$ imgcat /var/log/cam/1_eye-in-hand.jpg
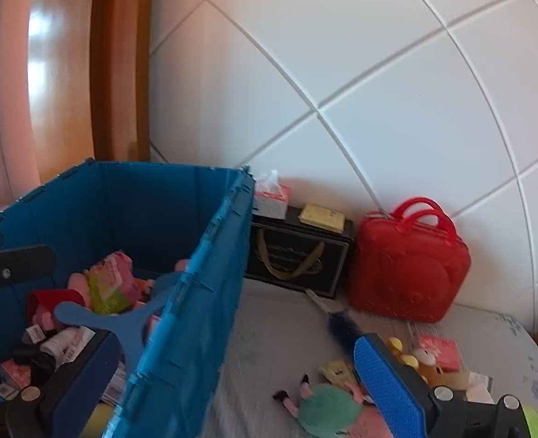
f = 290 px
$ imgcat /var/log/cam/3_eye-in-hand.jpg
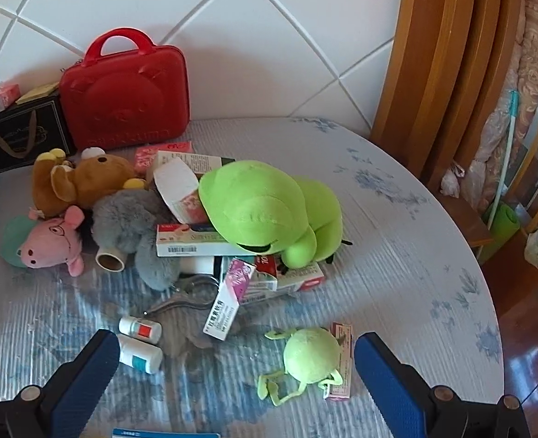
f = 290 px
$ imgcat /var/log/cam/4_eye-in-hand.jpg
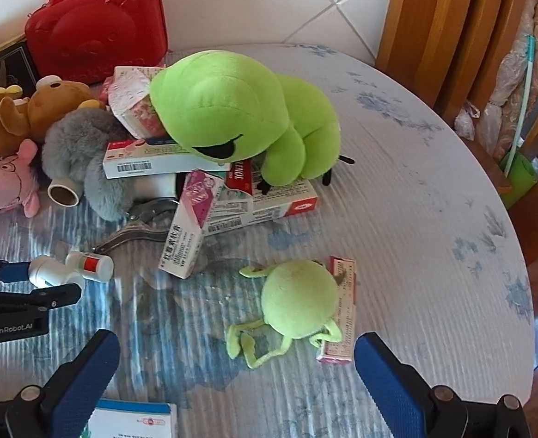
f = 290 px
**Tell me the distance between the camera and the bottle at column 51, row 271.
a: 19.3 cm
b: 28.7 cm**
a

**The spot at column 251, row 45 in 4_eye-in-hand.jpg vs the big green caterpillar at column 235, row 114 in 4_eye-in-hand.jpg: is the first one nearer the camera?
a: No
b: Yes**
a

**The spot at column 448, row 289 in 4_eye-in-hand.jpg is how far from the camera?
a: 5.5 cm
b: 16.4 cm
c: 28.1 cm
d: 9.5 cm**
c

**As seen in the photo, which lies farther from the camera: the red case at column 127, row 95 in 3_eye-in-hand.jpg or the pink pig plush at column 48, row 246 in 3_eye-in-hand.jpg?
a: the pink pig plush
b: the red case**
b

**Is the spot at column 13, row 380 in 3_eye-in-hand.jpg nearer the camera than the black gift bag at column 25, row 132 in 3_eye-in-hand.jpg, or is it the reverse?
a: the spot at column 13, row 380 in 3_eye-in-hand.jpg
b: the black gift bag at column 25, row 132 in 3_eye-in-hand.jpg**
a

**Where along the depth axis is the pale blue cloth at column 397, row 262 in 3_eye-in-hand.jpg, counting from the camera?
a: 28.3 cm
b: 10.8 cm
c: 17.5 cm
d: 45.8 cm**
d

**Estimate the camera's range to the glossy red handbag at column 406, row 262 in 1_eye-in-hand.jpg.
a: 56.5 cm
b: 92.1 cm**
a

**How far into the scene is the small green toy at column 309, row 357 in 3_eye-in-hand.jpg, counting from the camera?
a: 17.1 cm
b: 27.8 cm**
b

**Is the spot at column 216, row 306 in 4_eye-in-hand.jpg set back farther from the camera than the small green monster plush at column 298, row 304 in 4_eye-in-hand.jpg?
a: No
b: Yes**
b

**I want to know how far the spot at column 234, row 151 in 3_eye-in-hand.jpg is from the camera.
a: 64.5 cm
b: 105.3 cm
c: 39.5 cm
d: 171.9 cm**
a

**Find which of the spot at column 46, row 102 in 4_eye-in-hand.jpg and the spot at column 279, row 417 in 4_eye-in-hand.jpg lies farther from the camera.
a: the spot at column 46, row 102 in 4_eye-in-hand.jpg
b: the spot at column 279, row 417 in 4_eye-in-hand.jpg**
a

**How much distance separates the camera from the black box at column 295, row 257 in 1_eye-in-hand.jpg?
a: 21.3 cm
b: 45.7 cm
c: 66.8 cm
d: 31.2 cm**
c

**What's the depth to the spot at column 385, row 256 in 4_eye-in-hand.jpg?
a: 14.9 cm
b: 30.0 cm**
b

